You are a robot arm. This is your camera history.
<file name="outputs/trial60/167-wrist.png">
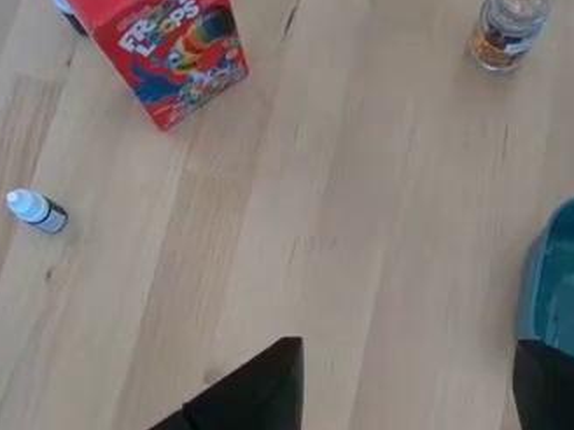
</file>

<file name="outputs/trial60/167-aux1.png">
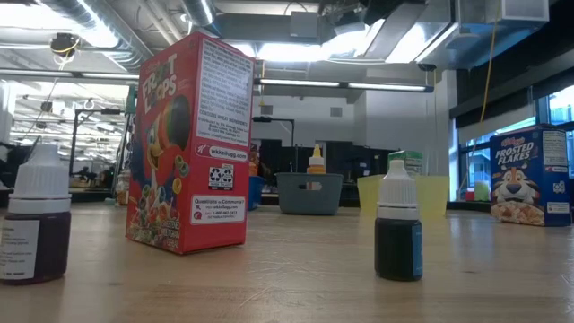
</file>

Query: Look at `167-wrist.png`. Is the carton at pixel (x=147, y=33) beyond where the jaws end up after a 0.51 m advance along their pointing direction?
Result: No.
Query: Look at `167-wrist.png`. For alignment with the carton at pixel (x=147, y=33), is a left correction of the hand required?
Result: Yes.
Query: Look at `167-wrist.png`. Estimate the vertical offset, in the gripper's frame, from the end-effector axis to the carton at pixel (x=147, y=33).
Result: Up 0.066 m.
